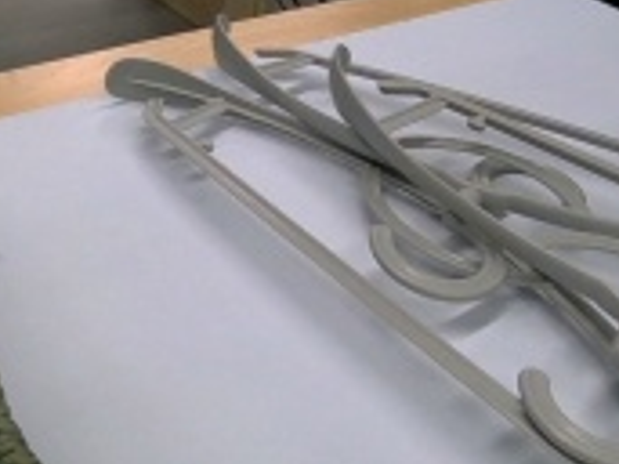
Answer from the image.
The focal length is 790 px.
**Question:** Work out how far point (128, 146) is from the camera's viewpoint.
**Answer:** 44.1 cm

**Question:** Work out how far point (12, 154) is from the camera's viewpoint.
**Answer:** 42.5 cm

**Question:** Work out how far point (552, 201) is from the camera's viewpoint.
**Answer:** 44.3 cm

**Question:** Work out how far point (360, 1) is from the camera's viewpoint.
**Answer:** 69.1 cm

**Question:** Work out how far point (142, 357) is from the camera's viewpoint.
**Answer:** 31.9 cm

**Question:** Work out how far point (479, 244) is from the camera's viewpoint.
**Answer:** 39.7 cm

